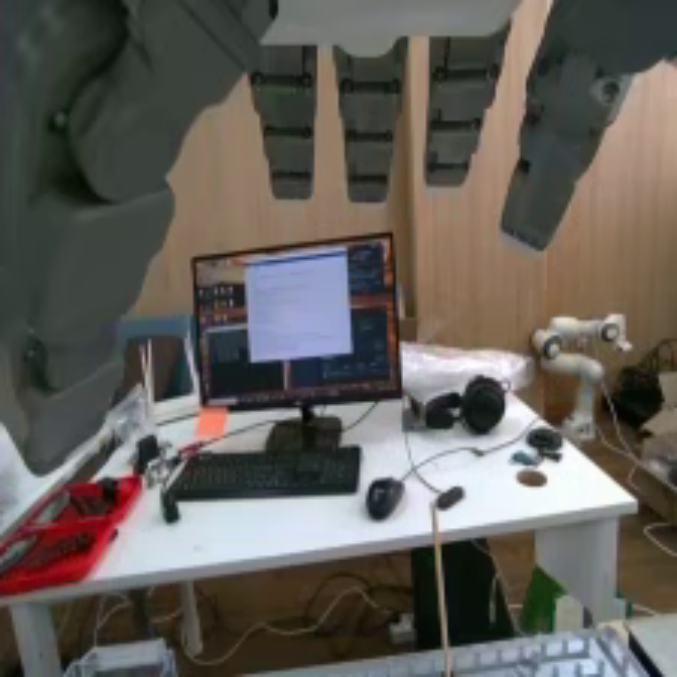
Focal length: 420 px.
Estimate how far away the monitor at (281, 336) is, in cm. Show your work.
Actual size ≈ 50.9 cm
Endpoints: (200, 342), (396, 329)
Size in the image = √((396 - 200)² + (342 - 329)²) = 196 px
Distance = focal length · actual size / size in the image = 420 · 50.9 / 196 = 109.1 cm
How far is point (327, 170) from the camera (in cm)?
253.0
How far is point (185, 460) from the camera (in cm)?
104.7
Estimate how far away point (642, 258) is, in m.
2.598
